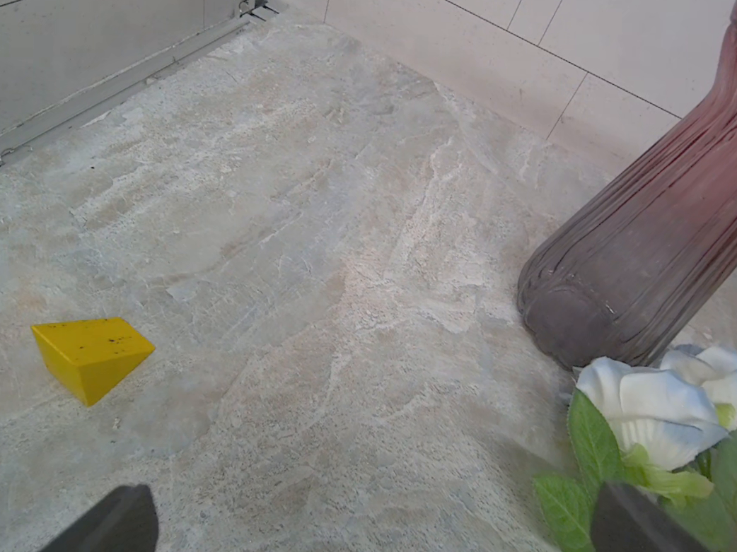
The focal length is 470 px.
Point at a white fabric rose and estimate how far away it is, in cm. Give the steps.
Location: (657, 411)
Edge pixels: (614, 432), (682, 381)
Apparent span = sqrt((682 - 614)^2 + (432 - 381)^2) = 85 px
True span ≈ 4.5 cm
Distance from the camera = focal length * true span / apparent span = 470 * 4.5 / 85 = 24.9 cm
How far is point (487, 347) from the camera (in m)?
0.318
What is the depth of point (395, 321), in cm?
31.2
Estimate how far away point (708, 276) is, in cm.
26.2
